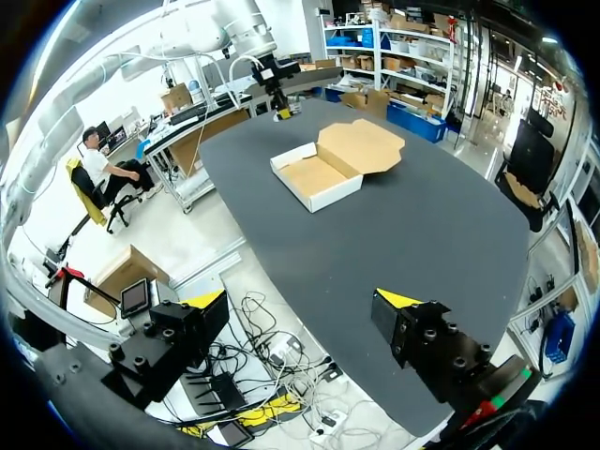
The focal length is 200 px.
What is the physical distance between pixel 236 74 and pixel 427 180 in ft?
10.578

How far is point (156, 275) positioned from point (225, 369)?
2.491 feet

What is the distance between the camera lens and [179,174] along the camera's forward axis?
5.500 feet

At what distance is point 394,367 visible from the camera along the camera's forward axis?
217mm

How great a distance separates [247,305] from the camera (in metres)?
1.012

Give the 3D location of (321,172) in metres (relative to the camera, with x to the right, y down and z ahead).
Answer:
(0.049, -0.140, 0.505)

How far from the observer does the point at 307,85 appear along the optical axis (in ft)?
6.563

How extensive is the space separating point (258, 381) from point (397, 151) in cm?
105.6

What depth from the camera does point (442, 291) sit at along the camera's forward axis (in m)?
0.274

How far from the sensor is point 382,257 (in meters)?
0.335

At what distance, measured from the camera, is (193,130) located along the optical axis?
1.320 metres

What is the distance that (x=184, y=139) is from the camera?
1.318 metres

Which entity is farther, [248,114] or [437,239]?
[248,114]

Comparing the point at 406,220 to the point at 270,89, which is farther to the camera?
the point at 270,89

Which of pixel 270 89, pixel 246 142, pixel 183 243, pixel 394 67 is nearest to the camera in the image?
pixel 270 89

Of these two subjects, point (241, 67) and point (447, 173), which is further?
point (241, 67)

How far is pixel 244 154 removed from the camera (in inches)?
24.48

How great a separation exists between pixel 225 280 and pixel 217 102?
1.308 meters

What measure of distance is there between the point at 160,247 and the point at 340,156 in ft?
5.436

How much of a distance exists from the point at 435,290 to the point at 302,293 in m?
0.238

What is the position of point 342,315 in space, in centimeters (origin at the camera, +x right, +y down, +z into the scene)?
(6.3, 14.1, 28.3)

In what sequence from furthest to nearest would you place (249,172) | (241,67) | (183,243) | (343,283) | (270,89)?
(241,67) → (183,243) → (249,172) → (270,89) → (343,283)

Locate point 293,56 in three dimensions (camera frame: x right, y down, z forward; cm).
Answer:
(-14.8, -298.5, 254.9)
